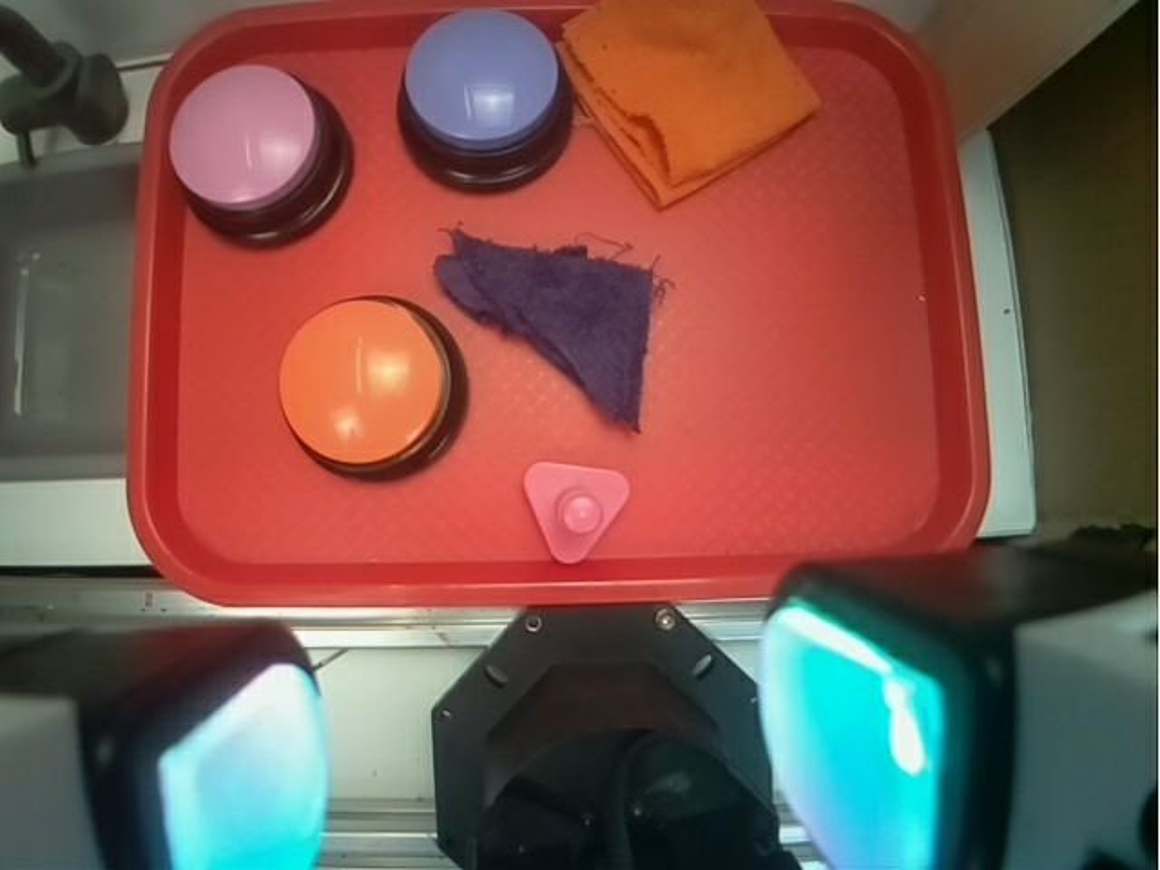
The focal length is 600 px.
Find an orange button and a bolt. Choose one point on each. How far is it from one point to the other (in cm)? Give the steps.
Orange button: at (367, 381), depth ≈ 25.1 cm
Bolt: at (575, 510), depth ≈ 27.0 cm
Gap across the image ≈ 10.5 cm
Depth gap = 27.0 - 25.1 = 1.9 cm
Total distance = sqrt(gap across the image^2 + depth gap^2) = sqrt(10.5^2 + 1.9^2) = 10.7 cm
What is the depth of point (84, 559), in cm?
27.9
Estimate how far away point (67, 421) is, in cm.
28.4
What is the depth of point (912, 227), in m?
0.29
